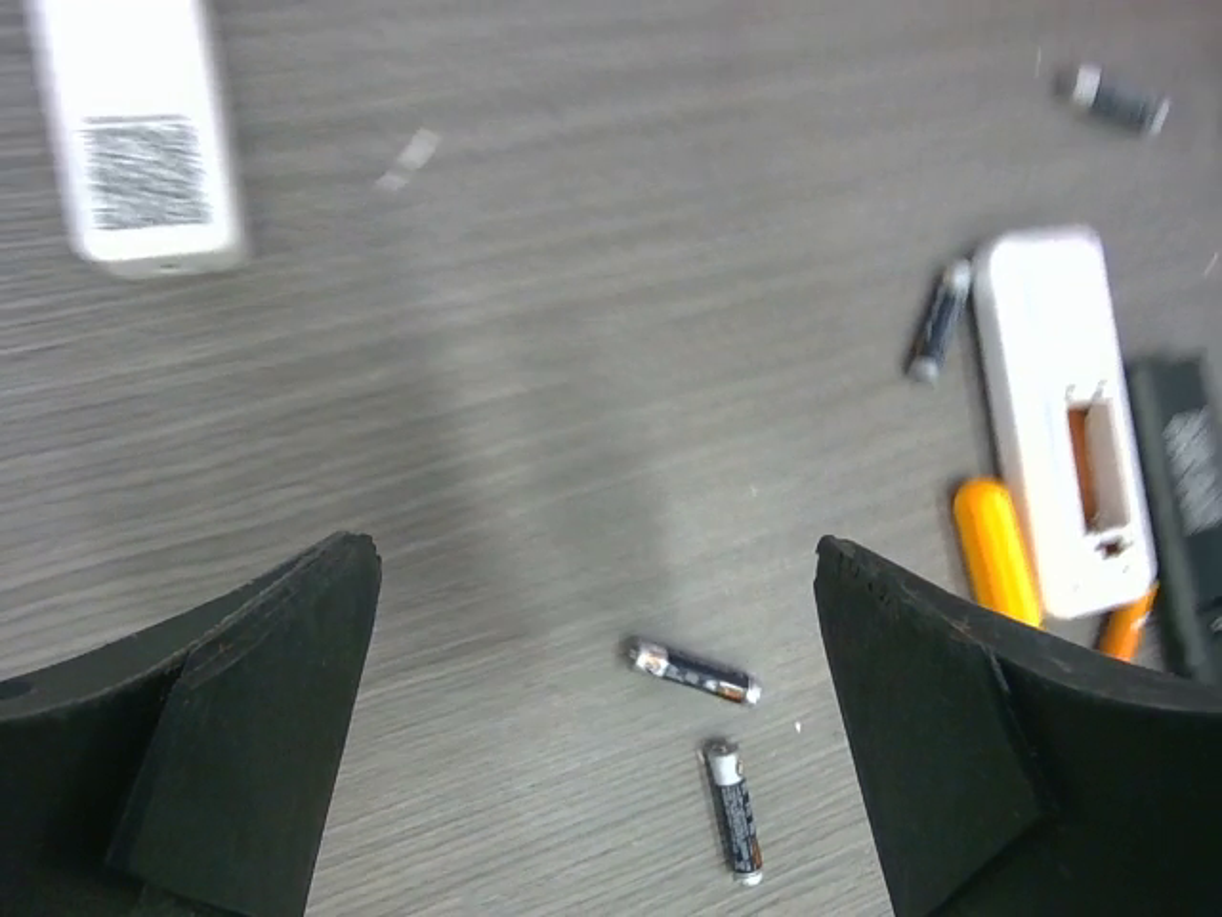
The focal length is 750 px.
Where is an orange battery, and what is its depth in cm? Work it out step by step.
Position in the image: (990, 535)
Endpoints: (967, 562), (1024, 548)
Apparent size = √((1024 - 967)² + (562 - 548)²) = 59 px
Physical size ≈ 1.8 cm
Depth = focal length × physical size / apparent size = 750 × 1.8 / 59 = 22.9 cm
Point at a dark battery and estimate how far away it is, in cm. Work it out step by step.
Position in the image: (655, 660)
Endpoints: (626, 649), (760, 694)
Apparent size = √((760 - 626)² + (694 - 649)²) = 141 px
Physical size ≈ 4.5 cm
Depth = focal length × physical size / apparent size = 750 × 4.5 / 141 = 23.9 cm
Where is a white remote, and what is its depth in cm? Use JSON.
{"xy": [128, 77], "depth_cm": 18.2}
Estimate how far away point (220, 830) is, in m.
0.088
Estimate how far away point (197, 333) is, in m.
0.203
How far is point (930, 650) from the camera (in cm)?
9.7
